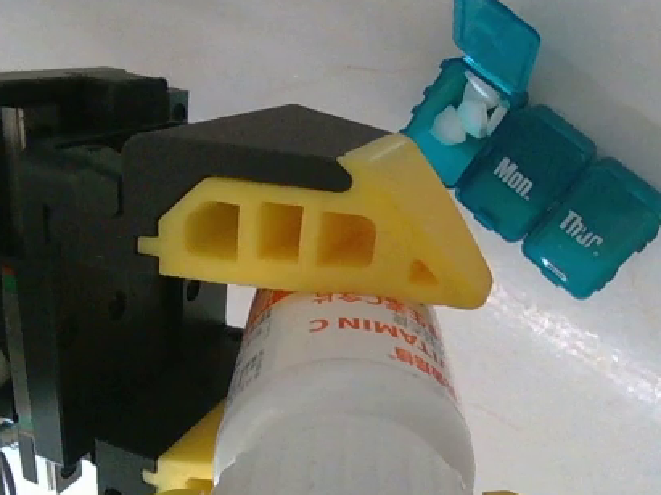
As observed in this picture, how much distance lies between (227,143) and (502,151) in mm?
125

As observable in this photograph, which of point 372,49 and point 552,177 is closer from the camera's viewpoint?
point 552,177

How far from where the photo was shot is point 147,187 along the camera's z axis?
10.9 centimetres

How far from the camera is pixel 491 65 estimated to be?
0.635 ft

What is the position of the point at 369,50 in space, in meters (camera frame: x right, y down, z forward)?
(0.015, -0.074, 0.245)

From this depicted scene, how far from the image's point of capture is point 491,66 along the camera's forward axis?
0.639ft

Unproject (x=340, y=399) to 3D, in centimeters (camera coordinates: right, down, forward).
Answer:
(0.1, 2.2, 8.9)

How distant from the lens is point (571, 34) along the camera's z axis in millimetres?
206

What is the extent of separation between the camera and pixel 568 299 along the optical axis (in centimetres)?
23.4

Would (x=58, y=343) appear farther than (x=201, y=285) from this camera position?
No

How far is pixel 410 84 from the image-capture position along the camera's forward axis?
0.240 meters

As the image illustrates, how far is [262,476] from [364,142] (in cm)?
7.0

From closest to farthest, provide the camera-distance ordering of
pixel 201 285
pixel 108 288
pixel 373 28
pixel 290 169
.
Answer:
pixel 290 169, pixel 108 288, pixel 201 285, pixel 373 28

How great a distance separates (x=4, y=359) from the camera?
0.136m

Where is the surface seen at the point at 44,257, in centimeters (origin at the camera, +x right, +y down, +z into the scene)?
(-5.4, 0.2, 11.9)

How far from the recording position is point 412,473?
0.249 ft

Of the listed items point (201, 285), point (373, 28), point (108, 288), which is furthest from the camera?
point (373, 28)

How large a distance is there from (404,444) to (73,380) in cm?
8.2

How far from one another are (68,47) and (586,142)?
0.261 meters

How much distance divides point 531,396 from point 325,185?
7.23 inches

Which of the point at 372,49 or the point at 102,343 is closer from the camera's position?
the point at 102,343

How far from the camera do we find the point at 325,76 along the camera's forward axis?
25.9 cm

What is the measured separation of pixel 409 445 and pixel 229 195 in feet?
0.176
